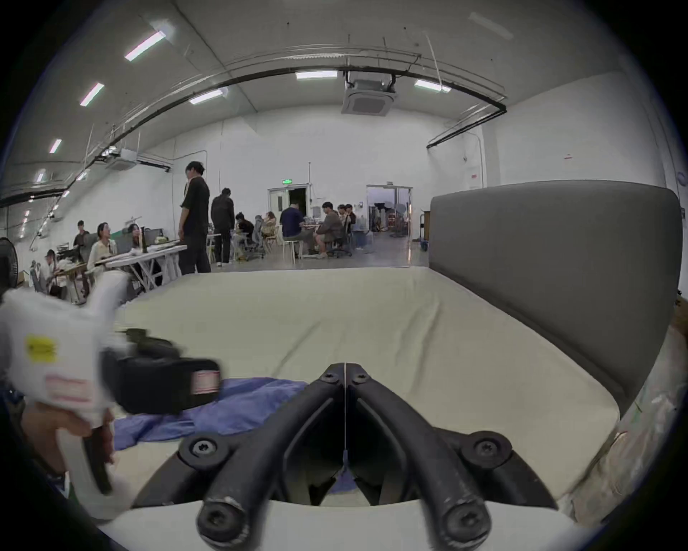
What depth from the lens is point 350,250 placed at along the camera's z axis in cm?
543.2

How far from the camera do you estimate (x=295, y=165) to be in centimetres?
633.5

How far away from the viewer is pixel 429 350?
49.3 cm

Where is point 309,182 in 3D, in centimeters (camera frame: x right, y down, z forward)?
(-118.7, -322.9, 653.5)

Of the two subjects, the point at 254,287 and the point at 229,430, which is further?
the point at 254,287

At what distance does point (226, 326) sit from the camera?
2.057 feet

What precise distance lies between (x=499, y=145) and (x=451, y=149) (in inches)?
77.86

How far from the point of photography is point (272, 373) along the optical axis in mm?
423

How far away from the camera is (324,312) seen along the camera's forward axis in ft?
2.453

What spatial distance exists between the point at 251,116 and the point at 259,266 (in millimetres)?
5742

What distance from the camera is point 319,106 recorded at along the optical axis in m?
5.741

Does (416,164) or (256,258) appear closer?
(256,258)

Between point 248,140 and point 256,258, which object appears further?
point 248,140

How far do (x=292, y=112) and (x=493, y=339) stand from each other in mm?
8404

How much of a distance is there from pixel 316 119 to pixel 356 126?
1444 mm

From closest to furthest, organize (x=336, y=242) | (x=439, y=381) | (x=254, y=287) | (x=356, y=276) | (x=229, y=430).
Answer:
(x=229, y=430), (x=439, y=381), (x=254, y=287), (x=356, y=276), (x=336, y=242)

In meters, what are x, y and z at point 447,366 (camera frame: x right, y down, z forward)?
(0.250, 0.220, 0.424)

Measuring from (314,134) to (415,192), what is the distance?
166.98 inches

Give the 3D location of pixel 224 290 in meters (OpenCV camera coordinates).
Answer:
(-0.663, 0.082, 1.006)

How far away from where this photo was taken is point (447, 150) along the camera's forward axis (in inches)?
250.28

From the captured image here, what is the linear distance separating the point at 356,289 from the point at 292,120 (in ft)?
25.307

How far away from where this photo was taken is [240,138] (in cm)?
583.1

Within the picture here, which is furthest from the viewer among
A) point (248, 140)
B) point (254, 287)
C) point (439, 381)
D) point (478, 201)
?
point (248, 140)
